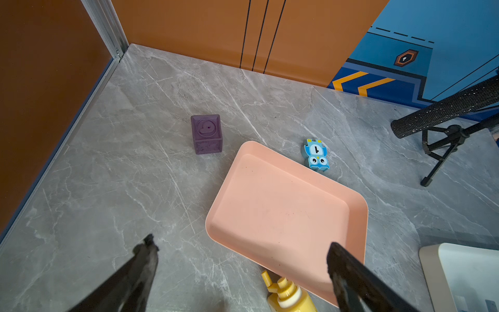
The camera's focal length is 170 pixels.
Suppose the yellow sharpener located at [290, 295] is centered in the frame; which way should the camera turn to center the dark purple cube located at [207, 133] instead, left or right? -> left
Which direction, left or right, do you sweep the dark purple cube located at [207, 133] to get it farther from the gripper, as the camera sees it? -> left
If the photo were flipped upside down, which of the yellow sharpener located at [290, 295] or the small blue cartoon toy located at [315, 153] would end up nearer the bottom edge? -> the small blue cartoon toy
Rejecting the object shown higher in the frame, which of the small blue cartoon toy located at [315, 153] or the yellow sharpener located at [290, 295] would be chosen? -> the yellow sharpener
